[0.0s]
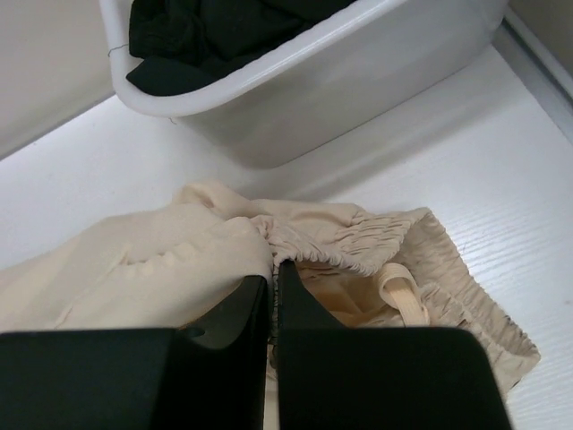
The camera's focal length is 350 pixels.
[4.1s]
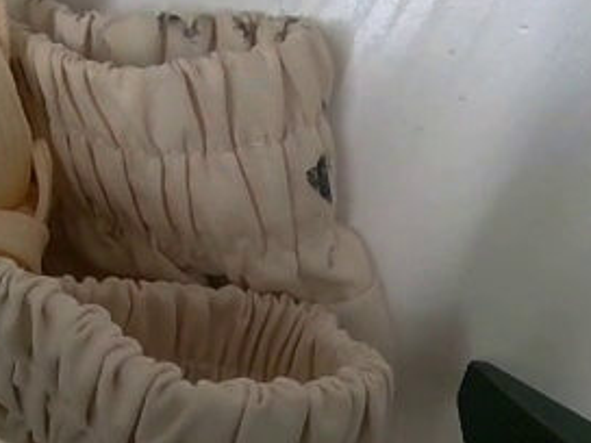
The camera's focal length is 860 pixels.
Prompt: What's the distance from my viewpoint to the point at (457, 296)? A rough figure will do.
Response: The depth is 14 centimeters.

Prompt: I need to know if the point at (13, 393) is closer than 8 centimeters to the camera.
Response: no

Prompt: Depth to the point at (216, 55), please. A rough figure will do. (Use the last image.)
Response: The point at (216, 55) sits about 13 centimeters away.

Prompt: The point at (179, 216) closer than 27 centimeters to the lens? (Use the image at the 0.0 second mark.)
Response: yes

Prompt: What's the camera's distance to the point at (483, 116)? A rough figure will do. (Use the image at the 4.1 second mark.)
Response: I'd estimate 13 centimeters.

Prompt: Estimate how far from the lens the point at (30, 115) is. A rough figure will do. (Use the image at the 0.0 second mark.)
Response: It's roughly 53 centimeters from the lens.

